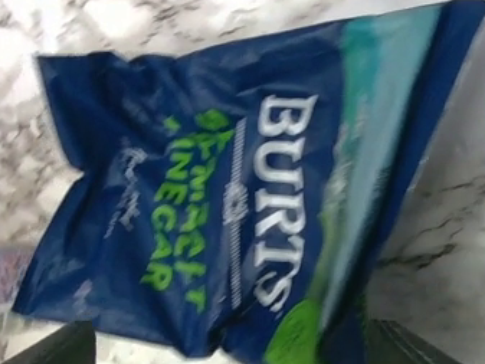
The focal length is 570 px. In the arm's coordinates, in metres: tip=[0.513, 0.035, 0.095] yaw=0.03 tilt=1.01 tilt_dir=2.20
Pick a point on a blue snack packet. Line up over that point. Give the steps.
Blue snack packet: at (248, 164)
Spot straight below the gripper: (312, 308)
Gap right in the image ≈ -0.033 m
Gap up in the image ≈ 0.046 m
Image right, in the arm's axes = (cos(yaw), sin(yaw)) = (cos(0.03), sin(0.03)) = (1.000, 0.030)
Image up, in the arm's axes = (-sin(yaw), cos(yaw)) = (-0.030, 1.000)
Move = gap right × image right + gap up × image up = -0.033 × (1.000, 0.030) + 0.046 × (-0.030, 1.000) = (-0.034, 0.045) m
Goal = tip + move = (0.513, 0.035) + (-0.034, 0.045) = (0.479, 0.080) m
Distance to move = √((-0.034)² + 0.045²) = 0.056 m
Lined up already (within 0.02 m)? 0.056 ≥ 0.02, so no
